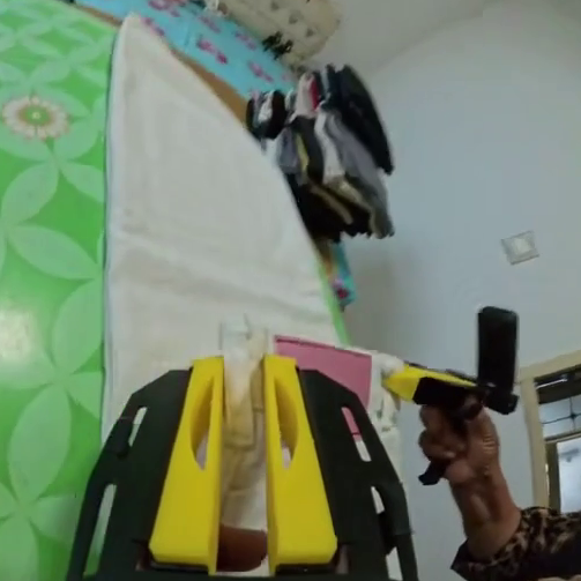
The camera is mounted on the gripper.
1. Looking at this photo, is point column 451, row 288 or point column 310, row 124 farther from where the picture was taken?
(A) point column 310, row 124
(B) point column 451, row 288
B
2. Looking at this photo, is point column 193, row 303 or point column 251, row 307 farther from where the picture was taken?
(A) point column 251, row 307
(B) point column 193, row 303
A
3. Looking at this photo, is point column 508, row 440 or point column 96, row 255 farther from where the picture was taken?
(A) point column 96, row 255
(B) point column 508, row 440
B
4. Is point column 119, row 298 less than 12 centimetres away from where the picture was taken?
(A) Yes
(B) No
B
